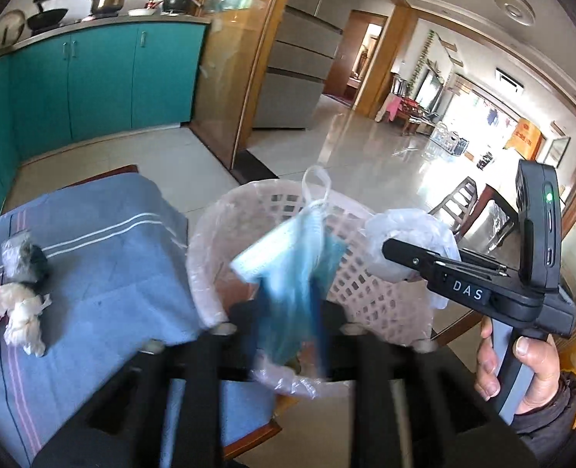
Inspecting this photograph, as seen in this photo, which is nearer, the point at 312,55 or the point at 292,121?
the point at 312,55

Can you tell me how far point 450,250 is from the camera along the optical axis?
17.1 cm

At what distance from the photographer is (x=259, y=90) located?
114.9 centimetres

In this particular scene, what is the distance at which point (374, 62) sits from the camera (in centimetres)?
315.1

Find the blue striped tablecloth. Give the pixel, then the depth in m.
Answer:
[115, 256], 0.212 m

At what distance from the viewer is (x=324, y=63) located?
1.523 m

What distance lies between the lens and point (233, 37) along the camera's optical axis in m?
0.865

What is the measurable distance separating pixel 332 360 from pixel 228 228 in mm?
214

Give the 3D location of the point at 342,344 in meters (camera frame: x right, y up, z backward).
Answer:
(0.019, -0.038, -0.074)

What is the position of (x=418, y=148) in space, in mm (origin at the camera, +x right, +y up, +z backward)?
(2225, 1434, -3377)

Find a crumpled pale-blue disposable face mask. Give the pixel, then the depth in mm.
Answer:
[291, 270], 118 mm

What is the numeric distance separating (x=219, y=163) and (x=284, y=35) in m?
0.992

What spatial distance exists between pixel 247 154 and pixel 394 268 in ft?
4.302

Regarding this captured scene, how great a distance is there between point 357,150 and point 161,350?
231.8 centimetres

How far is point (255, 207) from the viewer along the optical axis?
306 millimetres

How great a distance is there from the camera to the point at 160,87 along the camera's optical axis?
1099 millimetres

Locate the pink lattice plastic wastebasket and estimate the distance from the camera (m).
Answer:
(203, 248), 0.207 m

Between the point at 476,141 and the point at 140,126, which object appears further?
the point at 476,141

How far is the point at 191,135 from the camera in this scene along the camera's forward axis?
1379mm
